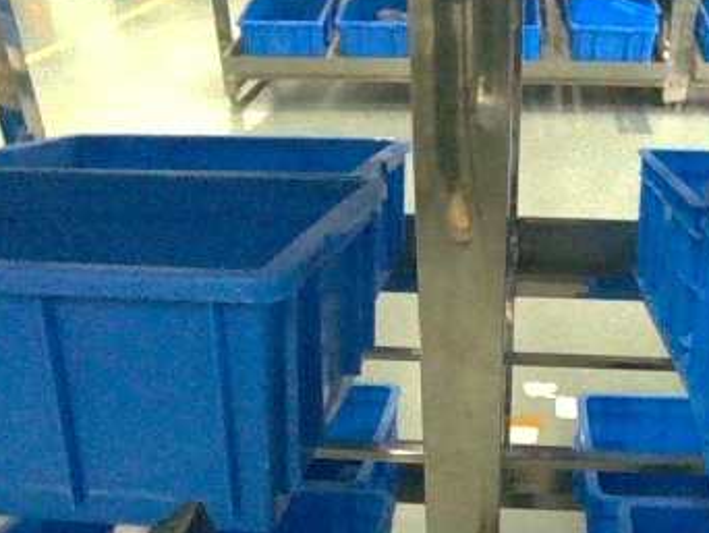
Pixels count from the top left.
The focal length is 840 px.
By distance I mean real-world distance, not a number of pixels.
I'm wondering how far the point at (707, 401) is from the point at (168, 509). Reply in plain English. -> The distance separating the point at (168, 509) and the point at (707, 401) is roughly 38.4 cm.
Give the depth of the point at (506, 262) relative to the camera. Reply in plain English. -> Along the camera's viewing axis, the point at (506, 262) is 34.1 cm out.
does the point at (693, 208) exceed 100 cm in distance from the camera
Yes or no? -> no
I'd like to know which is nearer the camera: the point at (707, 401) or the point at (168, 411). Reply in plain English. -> Between the point at (707, 401) and the point at (168, 411), the one closer to the camera is the point at (168, 411).
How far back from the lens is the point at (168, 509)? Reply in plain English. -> The range from the camera to the point at (168, 509) is 53.0 cm.
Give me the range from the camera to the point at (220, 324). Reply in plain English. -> Looking through the camera, the point at (220, 324) is about 48.2 cm away.
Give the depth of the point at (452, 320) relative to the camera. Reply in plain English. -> The z-distance from the camera to the point at (452, 320) is 35.6 cm.
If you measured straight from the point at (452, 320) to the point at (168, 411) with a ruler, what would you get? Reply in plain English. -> Taking depth into account, the point at (452, 320) and the point at (168, 411) are 22.2 cm apart.
